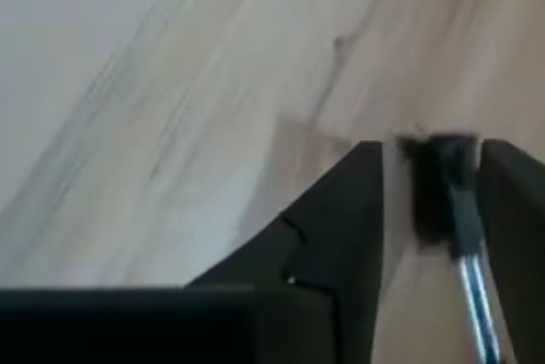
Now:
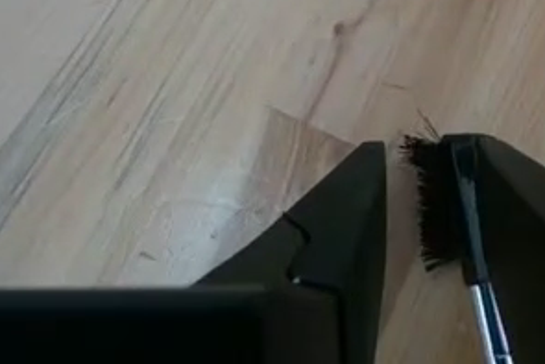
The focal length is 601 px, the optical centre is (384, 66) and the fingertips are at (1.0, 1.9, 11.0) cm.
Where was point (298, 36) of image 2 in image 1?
[303, 49]
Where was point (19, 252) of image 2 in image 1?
[63, 246]
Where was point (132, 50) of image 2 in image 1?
[156, 66]
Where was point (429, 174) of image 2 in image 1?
[419, 171]
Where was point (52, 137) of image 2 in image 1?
[86, 146]
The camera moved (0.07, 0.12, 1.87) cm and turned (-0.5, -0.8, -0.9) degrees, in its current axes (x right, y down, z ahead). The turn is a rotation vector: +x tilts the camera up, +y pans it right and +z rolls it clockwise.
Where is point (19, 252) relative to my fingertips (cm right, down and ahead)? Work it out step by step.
In image 1: (63, 246)
Lens distortion: small
Corrected for the turn = (63, 246) rotated by (0.5, 0.8, 0.9) degrees = (72, 234)
Disparity in x = 72 - 19 = 53 px
Pixels from centre = 72 - 384 = -312 px
Depth = (focal length × move right - pixels from centre × move ahead) / disparity = (601 × 0.07 - (-312) × 1.87) / 53 = (42.07 - (-583.44)) / 53 = 625.51 / 53 = 11.8 cm
Right of the camera = (x - centre x) × depth / focal length = (19 - 384) × 11.8 / 601 = -7.2 cm
Down from the camera = (y - centre y) × depth / focal length = (252 - 66) × 11.8 / 601 = 3.7 cm
From the fingertips = (right, down, depth) - fingertips = (-7.2, 3.7, 11.8) - (1.0, 1.9, 11.0) = (-8.2, 1.8, 0.8) cm
Would closing now pinch that exact spot? no
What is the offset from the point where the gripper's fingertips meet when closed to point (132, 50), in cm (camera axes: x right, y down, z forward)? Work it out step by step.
In image 1: (156, 66)
Lens distortion: small
Corrected for the turn = (156, 66) rotated by (0.5, 0.8, 0.9) degrees = (166, 57)
Disparity in x = 166 - 132 = 34 px
Pixels from centre = 166 - 384 = -218 px
Depth = (focal length × move right - pixels from centre × move ahead) / disparity = (601 × 0.07 - (-218) × 1.87) / 34 = (42.07 - (-407.66)) / 34 = 449.73 / 34 = 13.2 cm
Right of the camera = (x - centre x) × depth / focal length = (132 - 384) × 13.2 / 601 = -5.5 cm
Down from the camera = (y - centre y) × depth / focal length = (50 - 66) × 13.2 / 601 = -0.4 cm
From the fingertips = (right, down, depth) - fingertips = (-5.5, -0.4, 13.2) - (1.0, 1.9, 11.0) = (-6.5, -2.3, 2.2) cm
Would closing now pinch that exact spot? no
